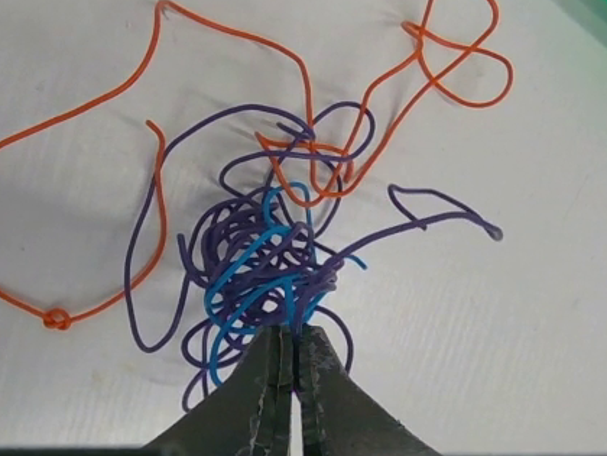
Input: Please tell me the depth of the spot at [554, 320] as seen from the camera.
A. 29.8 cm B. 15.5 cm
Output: A
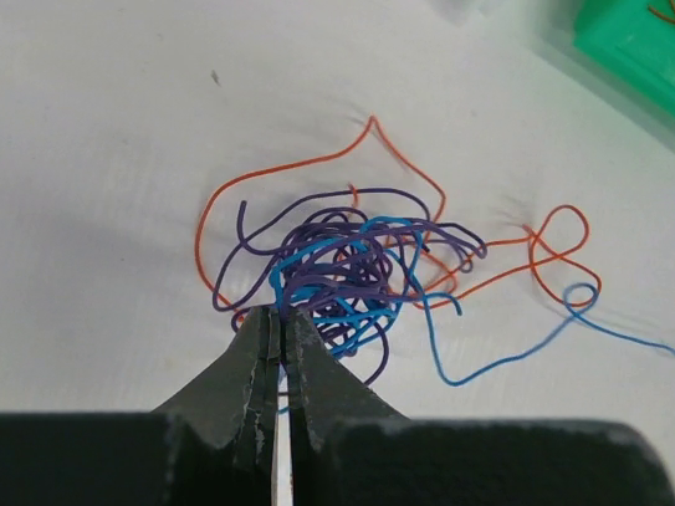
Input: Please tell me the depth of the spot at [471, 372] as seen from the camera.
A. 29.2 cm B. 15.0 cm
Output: A
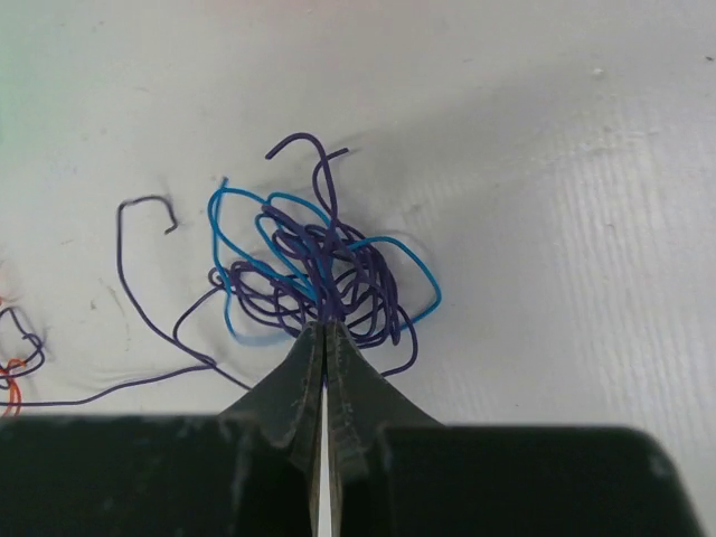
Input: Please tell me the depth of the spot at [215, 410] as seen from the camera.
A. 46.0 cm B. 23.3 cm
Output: B
